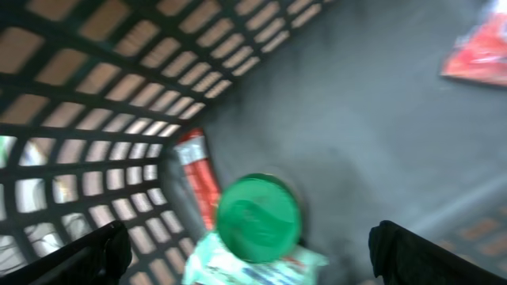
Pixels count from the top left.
**Question:** Approach-axis distance from fingertips to the green packet, please.
1: 67.9 centimeters 2: 17.9 centimeters 3: 9.2 centimeters 4: 34.9 centimeters
**Answer:** 3

**Question:** Should the gripper go up or down in the onboard camera view so it's aimed squarely at the green packet?
1: up 2: down
**Answer:** 2

**Question:** The green packet - right of the hand or not?
1: No 2: Yes
**Answer:** 1

